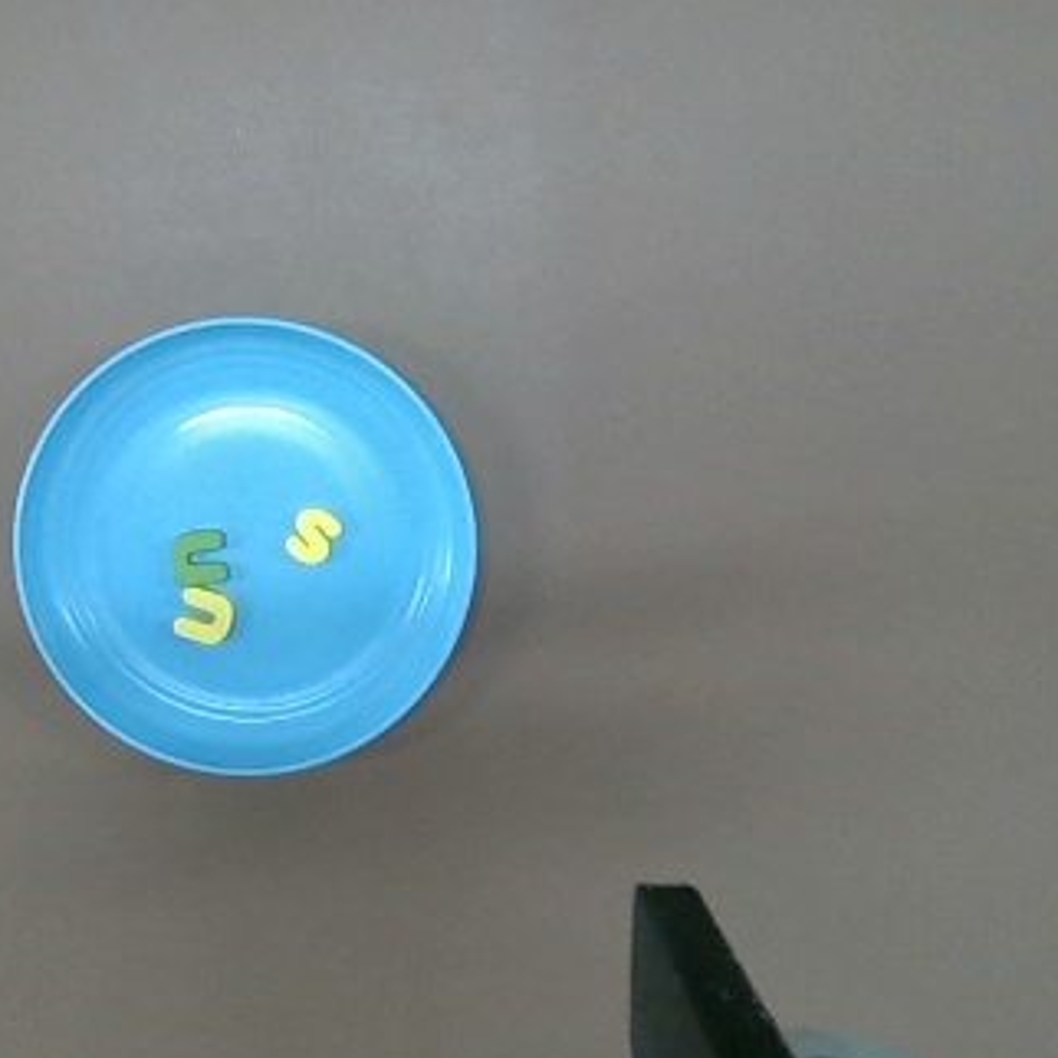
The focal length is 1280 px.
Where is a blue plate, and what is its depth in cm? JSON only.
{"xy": [267, 418], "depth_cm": 55.9}
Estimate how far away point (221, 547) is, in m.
0.564
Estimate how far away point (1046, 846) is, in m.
0.570
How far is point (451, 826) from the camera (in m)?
0.576
